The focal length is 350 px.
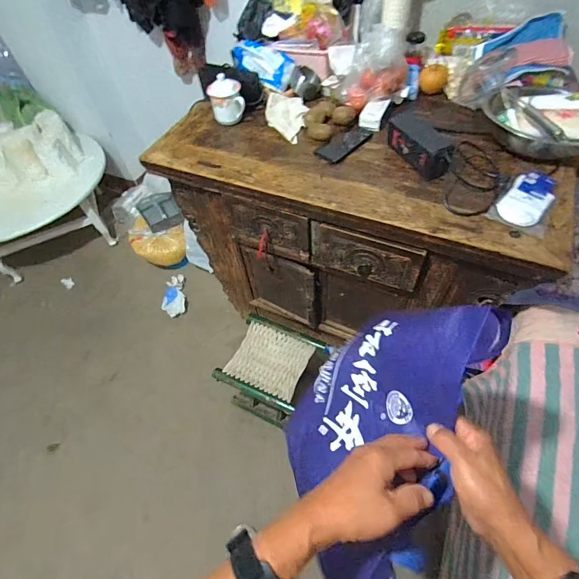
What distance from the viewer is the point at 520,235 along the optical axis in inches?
26.68

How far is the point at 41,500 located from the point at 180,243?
3.576 feet

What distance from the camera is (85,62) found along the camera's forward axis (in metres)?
1.50

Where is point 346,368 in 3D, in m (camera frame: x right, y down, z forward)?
(0.085, 0.119, 0.523)

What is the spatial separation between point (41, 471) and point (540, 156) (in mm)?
1822

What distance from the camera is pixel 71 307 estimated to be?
5.183ft

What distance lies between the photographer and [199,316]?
60.86 inches

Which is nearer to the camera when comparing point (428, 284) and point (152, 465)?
point (428, 284)

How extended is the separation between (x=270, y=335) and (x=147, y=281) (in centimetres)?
77.1

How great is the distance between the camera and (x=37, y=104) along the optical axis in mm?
1590

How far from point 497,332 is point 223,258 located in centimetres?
92.5

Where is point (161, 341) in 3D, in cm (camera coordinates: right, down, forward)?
(-54.2, 21.9, 147.3)

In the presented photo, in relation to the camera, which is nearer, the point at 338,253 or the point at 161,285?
the point at 338,253

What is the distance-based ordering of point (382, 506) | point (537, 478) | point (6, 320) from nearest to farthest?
1. point (382, 506)
2. point (537, 478)
3. point (6, 320)

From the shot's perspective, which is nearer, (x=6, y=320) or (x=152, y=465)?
(x=152, y=465)

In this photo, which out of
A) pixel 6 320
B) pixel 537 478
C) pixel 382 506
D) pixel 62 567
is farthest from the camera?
pixel 6 320

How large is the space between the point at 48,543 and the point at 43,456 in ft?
0.97

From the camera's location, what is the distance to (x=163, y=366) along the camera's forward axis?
143.1 cm

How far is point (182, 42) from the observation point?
1.28 meters

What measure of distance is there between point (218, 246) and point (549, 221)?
864 millimetres

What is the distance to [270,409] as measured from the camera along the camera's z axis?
1.28 m

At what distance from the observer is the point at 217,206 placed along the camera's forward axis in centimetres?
96.8

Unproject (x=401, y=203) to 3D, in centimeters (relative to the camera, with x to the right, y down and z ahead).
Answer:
(24.5, -18.7, 75.8)
